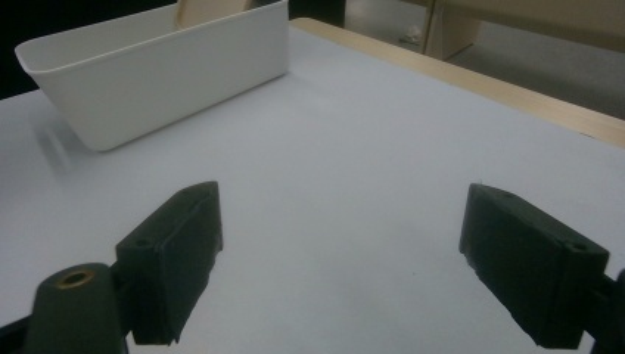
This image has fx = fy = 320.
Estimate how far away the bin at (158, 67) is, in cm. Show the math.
Physical size ≈ 26.0 cm
Opposite edges: (50, 99), (288, 36)
Size in the image = sqrt((288 - 50)^2 + (99 - 36)^2) = 246 px
Distance = focal length * physical size / size in the image = 320 * 26.0 / 246 = 33.8 cm
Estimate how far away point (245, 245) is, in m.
0.242
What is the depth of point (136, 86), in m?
0.313
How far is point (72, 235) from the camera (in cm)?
25.5
